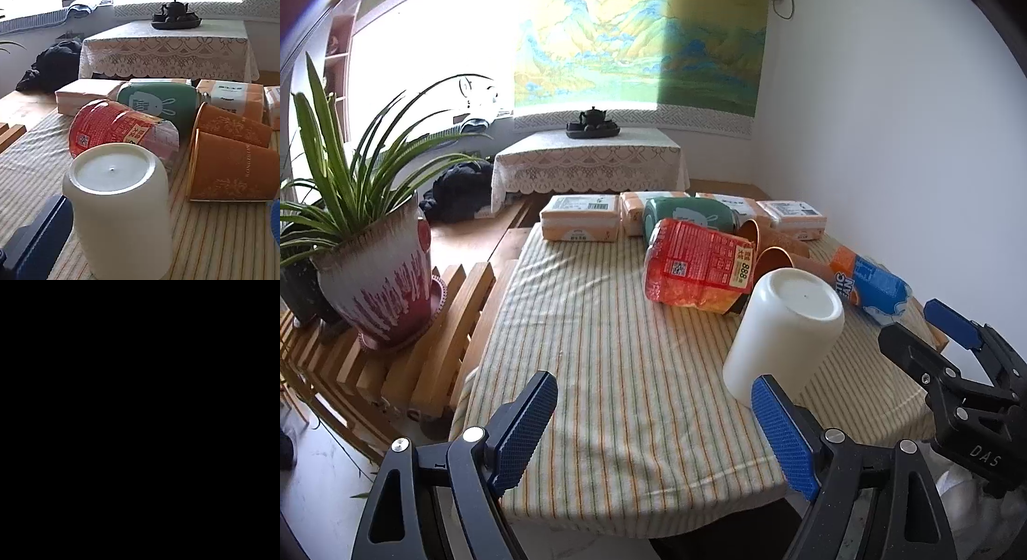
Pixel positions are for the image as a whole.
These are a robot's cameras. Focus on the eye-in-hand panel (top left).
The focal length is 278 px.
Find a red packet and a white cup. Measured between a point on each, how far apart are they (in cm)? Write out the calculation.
Red packet: pixel (120, 132), depth ≈ 26.2 cm
White cup: pixel (120, 215), depth ≈ 15.3 cm
Difference in the image plane ≈ 4.8 cm
Depth difference = 26.2 − 15.3 = 10.9 cm
Total distance = √(difference in the image plane² + depth difference²) = √(4.8² + 10.9²) = 11.9 cm
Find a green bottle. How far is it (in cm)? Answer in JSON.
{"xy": [158, 101], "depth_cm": 35.5}
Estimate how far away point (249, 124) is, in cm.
30.4
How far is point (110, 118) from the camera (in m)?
0.276
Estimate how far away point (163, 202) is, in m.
0.176
